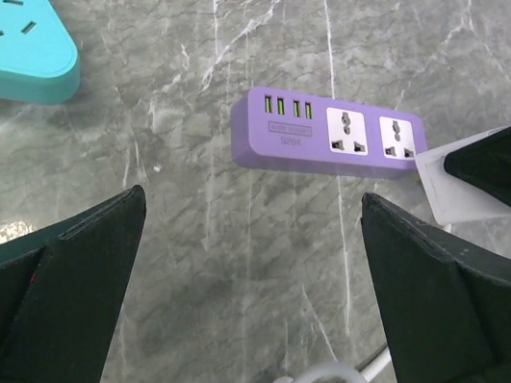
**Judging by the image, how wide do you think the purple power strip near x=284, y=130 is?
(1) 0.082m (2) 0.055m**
(2) 0.055m

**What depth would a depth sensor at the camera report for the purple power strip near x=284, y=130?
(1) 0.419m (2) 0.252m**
(2) 0.252m

